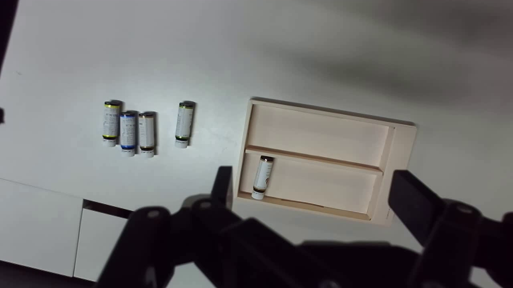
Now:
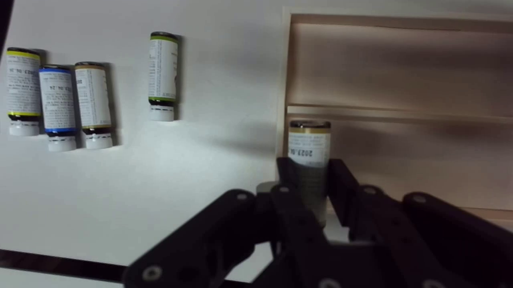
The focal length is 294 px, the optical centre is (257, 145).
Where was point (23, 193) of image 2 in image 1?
[104, 174]
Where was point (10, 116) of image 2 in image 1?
[103, 136]
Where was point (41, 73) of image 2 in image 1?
[121, 117]
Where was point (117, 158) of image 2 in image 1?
[155, 162]
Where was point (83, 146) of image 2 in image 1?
[138, 153]
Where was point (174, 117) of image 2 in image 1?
[187, 145]
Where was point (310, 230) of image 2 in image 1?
on the gripper
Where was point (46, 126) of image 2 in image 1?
[122, 144]
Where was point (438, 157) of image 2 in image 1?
[324, 182]
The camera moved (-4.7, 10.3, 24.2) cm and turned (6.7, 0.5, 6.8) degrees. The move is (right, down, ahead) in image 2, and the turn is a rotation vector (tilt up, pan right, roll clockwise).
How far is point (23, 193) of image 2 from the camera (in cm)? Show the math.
Match in image 1: (104, 174)
Lens distortion: small
Without the rotation = (104, 174) rotated by (-6.7, -0.5, -6.8) degrees = (104, 228)
Parallax in x = 104 − 23 = 81 px
Pixels from centre = 104 − 257 = -153 px
Depth = (focal length × move right − pixels from centre × move ahead) / parallax = (294 × (-4.7) − (-153) × 24.2) / 81 = (-1381.8 − (-3702.6)) / 81 = 2320.8 / 81 = 28.7 cm
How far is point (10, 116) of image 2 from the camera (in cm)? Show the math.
Match in image 1: (103, 136)
Lens distortion: small
Without the rotation = (103, 136) rotated by (-6.7, -0.5, -6.8) degrees = (101, 189)
Parallax in x = 101 − 10 = 91 px
Pixels from centre = 101 − 257 = -156 px
Depth = (focal length × move right − pixels from centre × move ahead) / parallax = (294 × (-4.7) − (-156) × 24.2) / 91 = (-1381.8 − (-3775.2)) / 91 = 2393.4 / 91 = 26.3 cm
